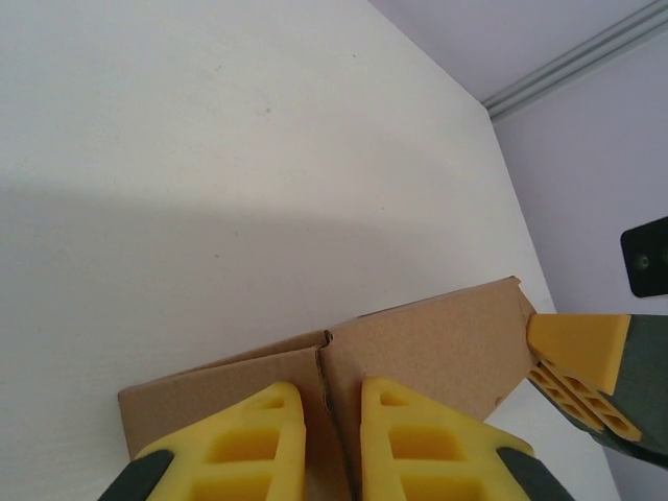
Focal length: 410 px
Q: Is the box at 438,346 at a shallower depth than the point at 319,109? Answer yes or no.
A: yes
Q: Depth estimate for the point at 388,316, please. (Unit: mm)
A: 103
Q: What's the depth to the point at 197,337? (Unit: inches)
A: 6.5
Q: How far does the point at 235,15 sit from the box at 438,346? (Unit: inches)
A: 9.3
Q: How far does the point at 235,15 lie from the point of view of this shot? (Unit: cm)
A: 25.2
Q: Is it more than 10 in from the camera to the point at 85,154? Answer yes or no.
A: no
